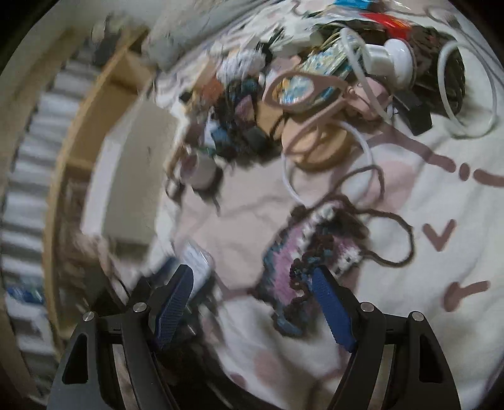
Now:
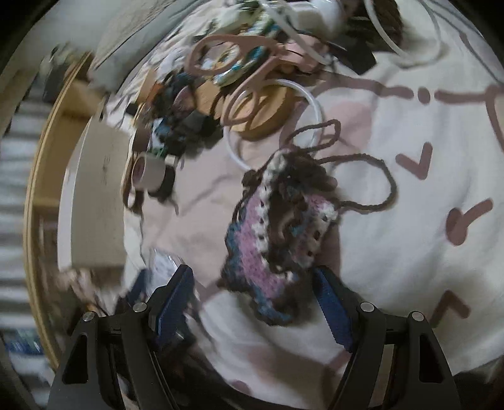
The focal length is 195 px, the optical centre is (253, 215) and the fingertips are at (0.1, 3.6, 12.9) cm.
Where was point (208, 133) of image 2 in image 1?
[265, 151]
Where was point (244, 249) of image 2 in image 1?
[278, 269]
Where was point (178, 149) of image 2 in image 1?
[231, 155]
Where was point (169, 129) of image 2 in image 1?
[226, 135]
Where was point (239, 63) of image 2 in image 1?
[310, 100]
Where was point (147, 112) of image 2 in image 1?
[201, 105]
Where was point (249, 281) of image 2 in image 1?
[275, 296]
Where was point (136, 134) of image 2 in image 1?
[190, 128]
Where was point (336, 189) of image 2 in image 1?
[366, 239]
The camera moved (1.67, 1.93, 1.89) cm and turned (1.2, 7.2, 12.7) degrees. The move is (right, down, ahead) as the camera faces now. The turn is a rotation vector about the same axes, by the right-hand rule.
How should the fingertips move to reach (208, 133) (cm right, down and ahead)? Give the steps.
Match in image 1: (265, 151)
Lens distortion: too large to triangulate
Estimated depth ≈ 17.0 cm
Right of the camera ≈ -4.3 cm
Down from the camera ≈ -7.8 cm
Offset = (right, down, depth) − fingertips = (-4.3, -7.8, 17.0) − (0.1, 3.6, 12.9) = (-4.4, -11.4, 4.1) cm
Between the fingers? no
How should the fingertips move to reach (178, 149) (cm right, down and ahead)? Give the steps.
Match in image 1: (231, 155)
Lens distortion: too large to triangulate
Estimated depth ≈ 19.8 cm
Right of the camera ≈ -8.4 cm
Down from the camera ≈ -7.5 cm
Offset = (right, down, depth) − fingertips = (-8.4, -7.5, 19.8) − (0.1, 3.6, 12.9) = (-8.5, -11.1, 6.9) cm
Between the fingers? no
